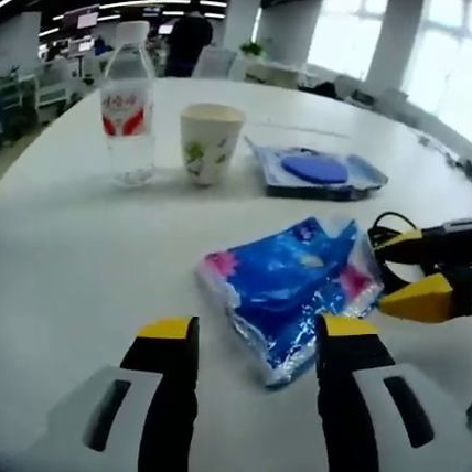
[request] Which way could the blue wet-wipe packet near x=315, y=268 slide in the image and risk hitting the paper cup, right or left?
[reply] left
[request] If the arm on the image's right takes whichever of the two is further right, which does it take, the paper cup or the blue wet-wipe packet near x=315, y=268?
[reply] the blue wet-wipe packet
